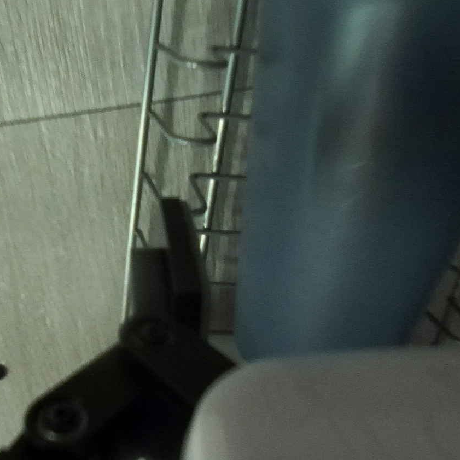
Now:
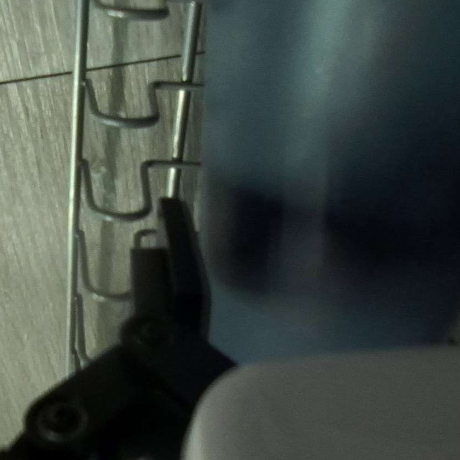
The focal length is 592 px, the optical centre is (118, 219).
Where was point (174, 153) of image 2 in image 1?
[213, 169]
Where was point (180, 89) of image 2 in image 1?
[221, 119]
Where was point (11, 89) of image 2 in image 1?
[85, 119]
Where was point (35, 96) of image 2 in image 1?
[103, 124]
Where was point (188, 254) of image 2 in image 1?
on the gripper
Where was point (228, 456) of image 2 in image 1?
on the gripper
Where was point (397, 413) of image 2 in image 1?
on the gripper
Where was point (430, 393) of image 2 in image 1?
on the gripper
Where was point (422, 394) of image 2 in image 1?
on the gripper
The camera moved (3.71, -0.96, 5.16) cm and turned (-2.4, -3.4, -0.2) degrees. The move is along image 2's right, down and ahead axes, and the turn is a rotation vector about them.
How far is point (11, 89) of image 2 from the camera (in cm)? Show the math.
Same point in image 1: (85, 119)
Lens distortion: small
Without the rotation = (85, 119) rotated by (2.4, 3.4, 0.2) degrees = (120, 93)
Parallax in x = 120 − 11 = 109 px
Pixels from centre = 120 − 118 = 2 px
Depth = (focal length × move right − pixels from centre × move ahead) ÷ parallax = (592 × 3.71 − 2 × 5.16) ÷ 109 = (2196.32 − 10.32) ÷ 109 = 2186 ÷ 109 = 20.1 cm
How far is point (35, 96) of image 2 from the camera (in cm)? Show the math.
Same point in image 1: (103, 124)
Lens distortion: small
Without the rotation = (103, 124) rotated by (2.4, 3.4, 0.2) degrees = (139, 98)
Parallax in x = 139 − 35 = 104 px
Pixels from centre = 139 − 118 = 21 px
Depth = (focal length × move right − pixels from centre × move ahead) ÷ parallax = (592 × 3.71 − 21 × 5.16) ÷ 104 = (2196.32 − 108.36) ÷ 104 = 2087.96 ÷ 104 = 20.1 cm
